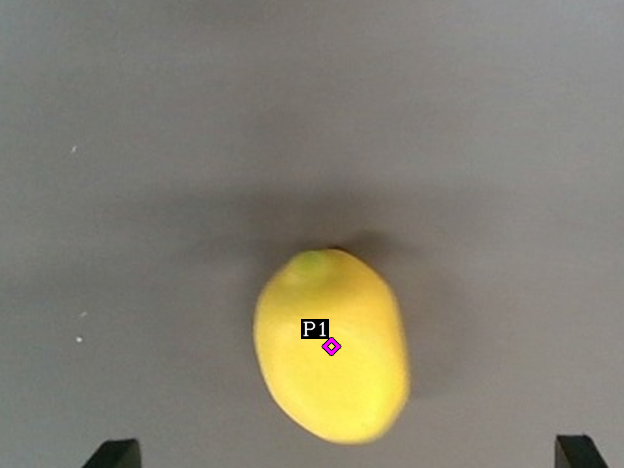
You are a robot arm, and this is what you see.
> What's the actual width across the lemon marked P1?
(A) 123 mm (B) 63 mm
B
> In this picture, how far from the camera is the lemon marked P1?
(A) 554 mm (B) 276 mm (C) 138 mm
B
